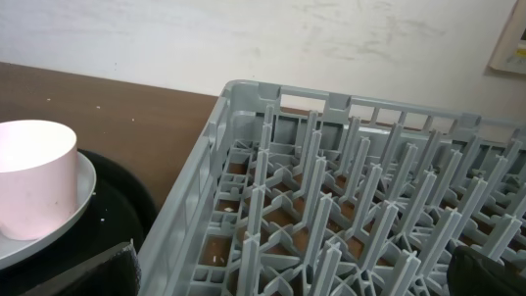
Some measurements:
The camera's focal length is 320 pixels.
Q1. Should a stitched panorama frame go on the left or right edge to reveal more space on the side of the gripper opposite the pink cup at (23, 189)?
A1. right

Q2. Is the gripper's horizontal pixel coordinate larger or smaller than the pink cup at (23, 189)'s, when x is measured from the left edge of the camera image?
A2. larger

